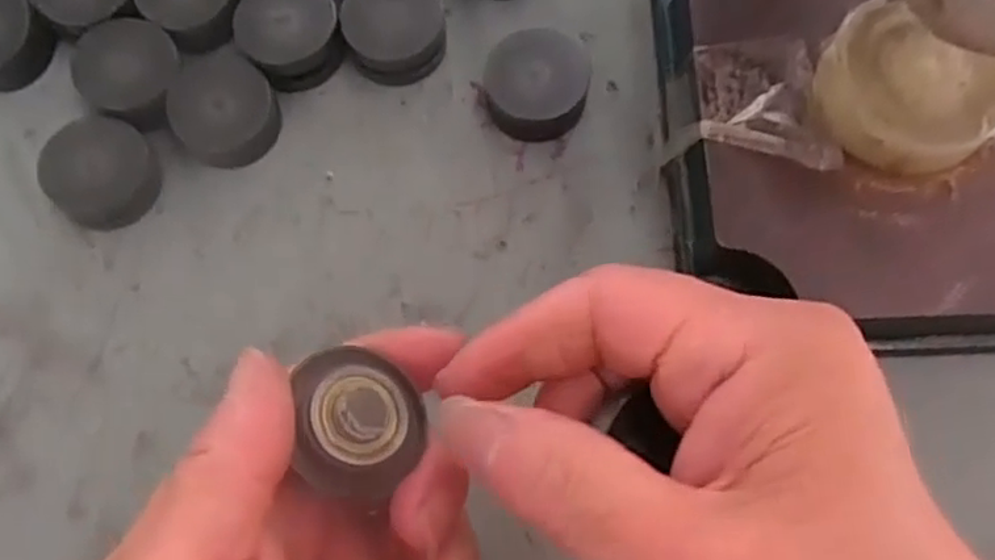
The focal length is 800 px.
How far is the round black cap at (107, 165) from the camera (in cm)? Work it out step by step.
Edges: (37, 172), (162, 172)
Real size ≈ 4.0 cm
Apparent size = 162 − 37 = 125 px
Distance from the camera = focal length × real size ÷ apparent size = 800 × 4.0 ÷ 125 = 25.6 cm
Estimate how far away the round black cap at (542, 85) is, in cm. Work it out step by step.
Edges: (536, 27), (536, 143)
Real size ≈ 3.7 cm
Apparent size = 143 − 27 = 116 px
Distance from the camera = focal length × real size ÷ apparent size = 800 × 3.7 ÷ 116 = 25.5 cm
